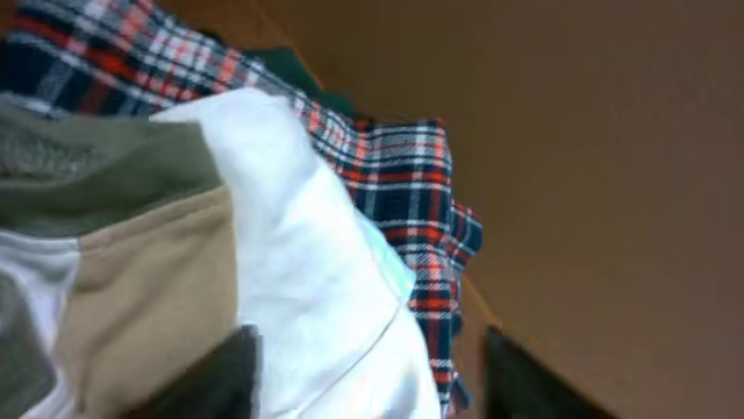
The camera depth at the garment seen at 117,62 is 5.9 in.
Aiming the end effector at the garment seen at 117,62 requires, in the camera image, a move up.
The side of the gripper that the garment seen at 117,62 is on is the left.
The white cloth seen at 342,339 lies ahead of the gripper tips, along the gripper axis, by 0.5 in.
Centering the tool tip on the white cloth seen at 342,339 calls for a sideways translation of 0.3 in to the left.
